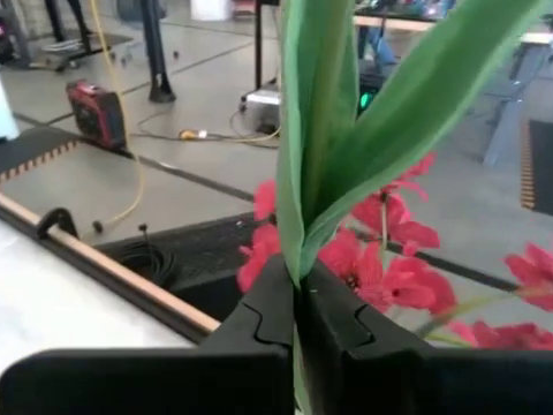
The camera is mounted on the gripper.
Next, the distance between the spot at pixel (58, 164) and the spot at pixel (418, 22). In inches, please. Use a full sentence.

As the crow flies, the spot at pixel (58, 164) to the spot at pixel (418, 22) is 98.5 in.

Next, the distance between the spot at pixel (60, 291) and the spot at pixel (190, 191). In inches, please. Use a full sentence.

As the crow flies, the spot at pixel (60, 291) to the spot at pixel (190, 191) is 68.1 in.

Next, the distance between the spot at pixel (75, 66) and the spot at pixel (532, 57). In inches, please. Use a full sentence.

As the crow flies, the spot at pixel (75, 66) to the spot at pixel (532, 57) is 164.2 in.

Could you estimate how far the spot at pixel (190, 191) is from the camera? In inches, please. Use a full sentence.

Seen from the camera, the spot at pixel (190, 191) lies at a depth of 88.4 in.

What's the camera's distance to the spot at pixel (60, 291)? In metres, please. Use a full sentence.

The spot at pixel (60, 291) is at a depth of 0.540 m.

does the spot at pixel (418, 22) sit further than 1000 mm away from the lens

yes

